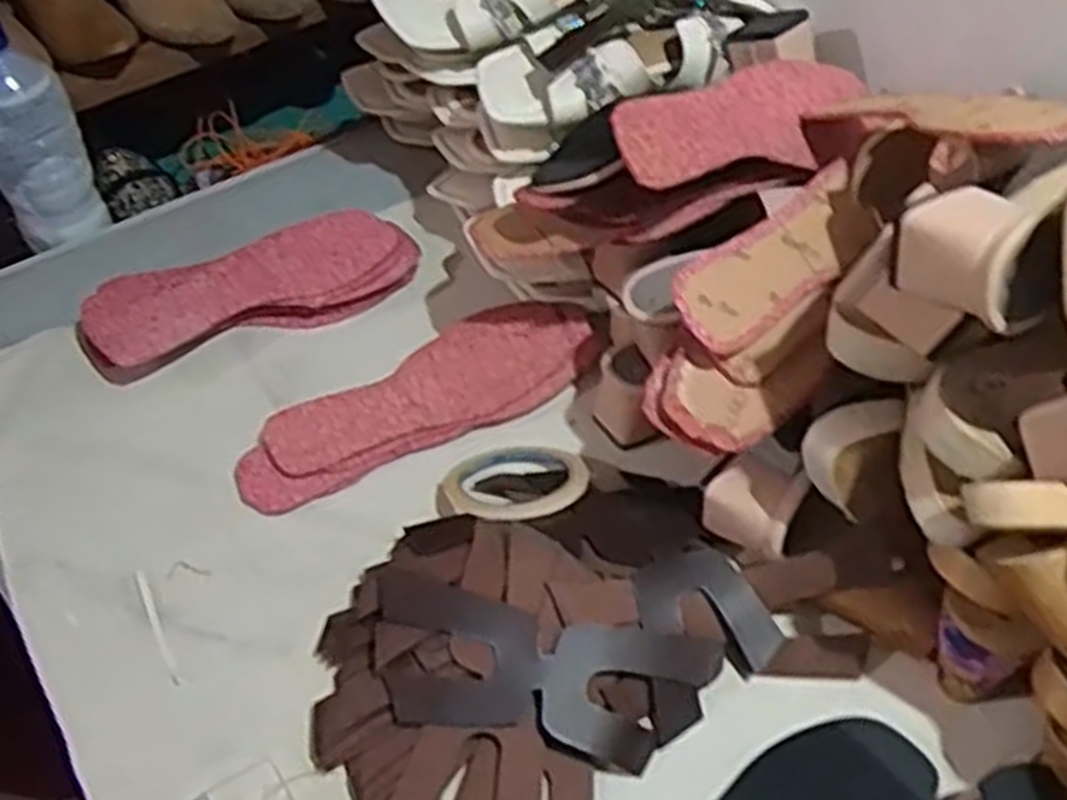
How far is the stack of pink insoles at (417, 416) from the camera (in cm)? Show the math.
Opposite edges: (235, 473), (595, 325)
True size ~ 29.2 cm
Size in the image = sqrt((595 - 235)**2 + (473 - 325)**2) = 389 px
Focal length ~ 1060 px
Depth = focal length * true size / size in the image = 1060 * 29.2 / 389 = 79.6 cm
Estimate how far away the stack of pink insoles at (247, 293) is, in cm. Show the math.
Opposite edges: (79, 344), (415, 242)
True size ~ 28.3 cm
Size in the image = sqrt((415 - 79)**2 + (344 - 242)**2) = 351 px
Depth = focal length * true size / size in the image = 1060 * 28.3 / 351 = 85.5 cm
